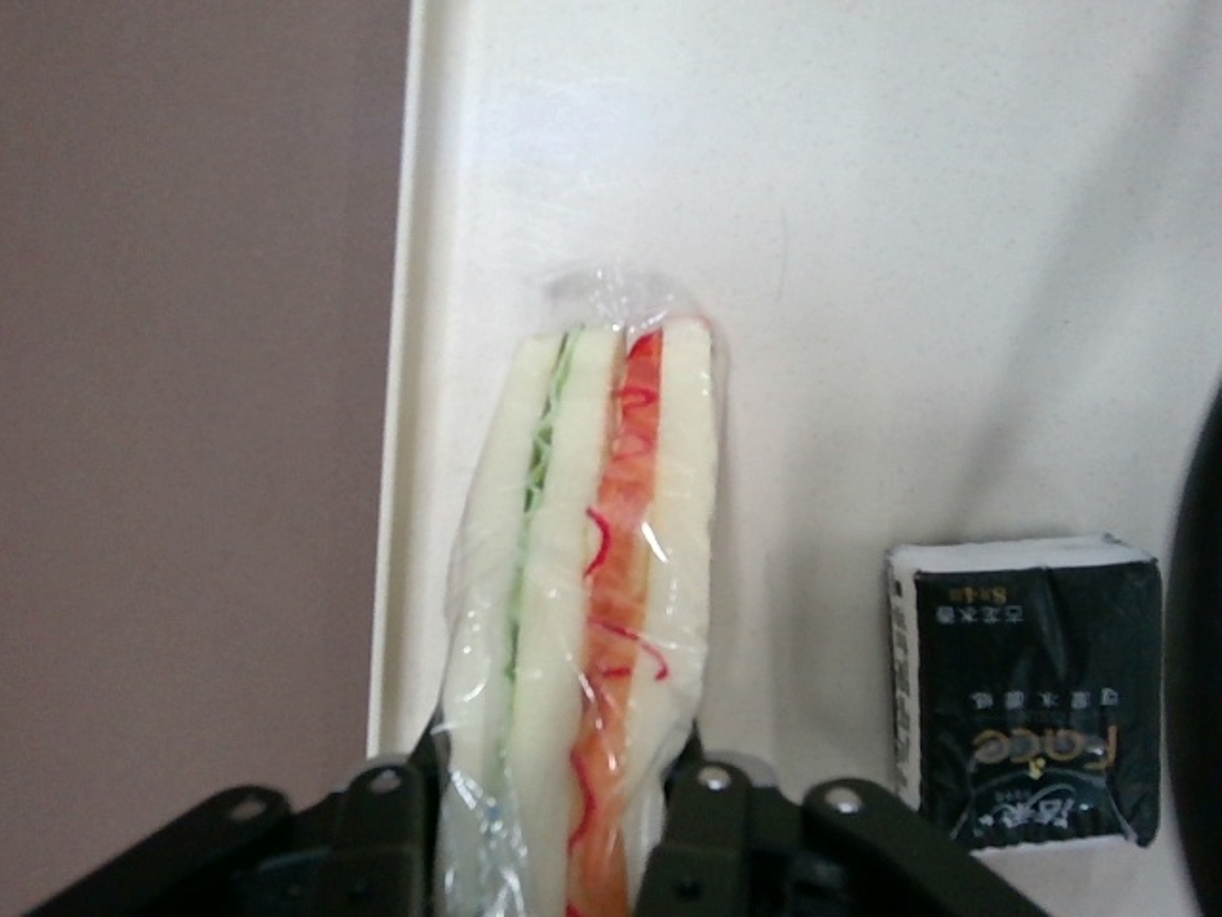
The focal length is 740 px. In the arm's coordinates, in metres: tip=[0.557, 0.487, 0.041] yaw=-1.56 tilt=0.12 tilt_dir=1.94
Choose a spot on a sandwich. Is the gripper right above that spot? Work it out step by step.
Sandwich: pixel (583, 595)
Spot straight below the gripper: (573, 712)
Error right in the picture ≈ 0.006 m
Error up in the picture ≈ 0.034 m
Picture right, in the arm's axes = (cos(yaw), sin(yaw)) = (cos(-1.56), sin(-1.56)) = (0.011, -1.000)
Picture up, in the arm's axes = (-sin(yaw), cos(yaw)) = (1.000, 0.011)
Move = error right × picture right + error up × picture up = 0.006 × (0.011, -1.000) + 0.034 × (1.000, 0.011) = (0.034, -0.006) m
Target = tip + move = (0.557, 0.487) + (0.034, -0.006) = (0.591, 0.481) m
Distance to move = √(0.034² + (-0.006)²) = 0.035 m
Lined up (within 0.02 m)? 0.035 ≥ 0.02, so no
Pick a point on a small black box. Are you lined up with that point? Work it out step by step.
Small black box: pixel (1022, 688)
Spot straight below the gripper: (573, 712)
Error right in the picture ≈ 0.098 m
Error up in the picture ≈ -0.001 m
Picture right, in the arm's axes = (cos(yaw), sin(yaw)) = (cos(-1.56), sin(-1.56)) = (0.011, -1.000)
Picture up, in the arm's axes = (-sin(yaw), cos(yaw)) = (1.000, 0.011)
Move = error right × picture right + error up × picture up = 0.098 × (0.011, -1.000) + (-0.001) × (1.000, 0.011) = (0.000, -0.098) m
Target = tip + move = (0.557, 0.487) + (0.000, -0.098) = (0.557, 0.389) m
Distance to move = √(0.000² + (-0.098)²) = 0.098 m
Lined up (within 0.02 m)? 0.098 ≥ 0.02, so no
